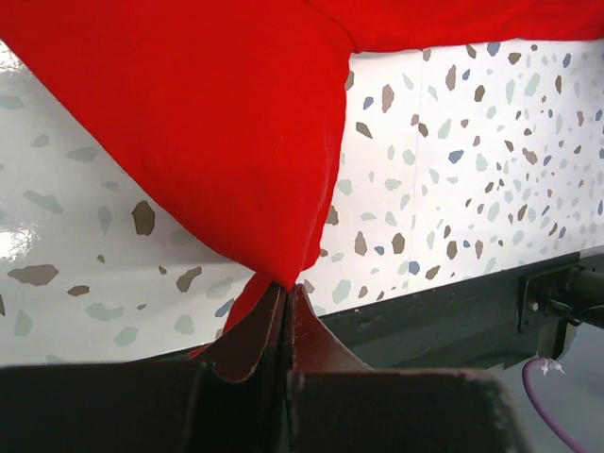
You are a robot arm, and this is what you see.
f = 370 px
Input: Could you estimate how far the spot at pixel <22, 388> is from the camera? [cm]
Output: Approx. 3.2 centimetres
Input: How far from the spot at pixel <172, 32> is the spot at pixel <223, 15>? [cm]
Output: Approx. 3.1 centimetres
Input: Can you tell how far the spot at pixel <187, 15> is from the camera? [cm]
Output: Approx. 20.0 centimetres
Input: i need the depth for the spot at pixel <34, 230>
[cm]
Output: Approx. 19.0 centimetres
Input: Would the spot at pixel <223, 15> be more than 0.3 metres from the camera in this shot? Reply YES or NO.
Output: NO
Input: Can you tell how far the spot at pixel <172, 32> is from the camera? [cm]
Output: Approx. 19.9 centimetres
